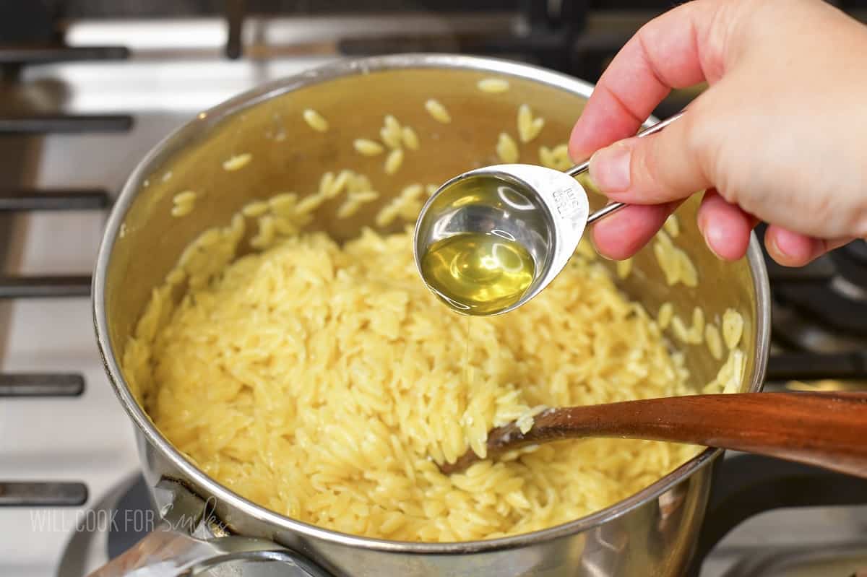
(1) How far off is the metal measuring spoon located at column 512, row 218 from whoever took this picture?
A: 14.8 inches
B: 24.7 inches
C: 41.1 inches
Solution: A
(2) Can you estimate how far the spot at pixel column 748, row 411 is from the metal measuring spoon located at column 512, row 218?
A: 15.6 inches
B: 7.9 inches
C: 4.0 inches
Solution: C
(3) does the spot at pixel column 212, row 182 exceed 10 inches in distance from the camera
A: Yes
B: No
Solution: A
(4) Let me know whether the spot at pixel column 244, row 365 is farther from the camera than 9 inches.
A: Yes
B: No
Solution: A
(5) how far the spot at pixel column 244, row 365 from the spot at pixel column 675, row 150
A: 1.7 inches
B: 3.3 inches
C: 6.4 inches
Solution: C
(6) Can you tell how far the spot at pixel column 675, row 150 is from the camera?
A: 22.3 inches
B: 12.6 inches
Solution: B
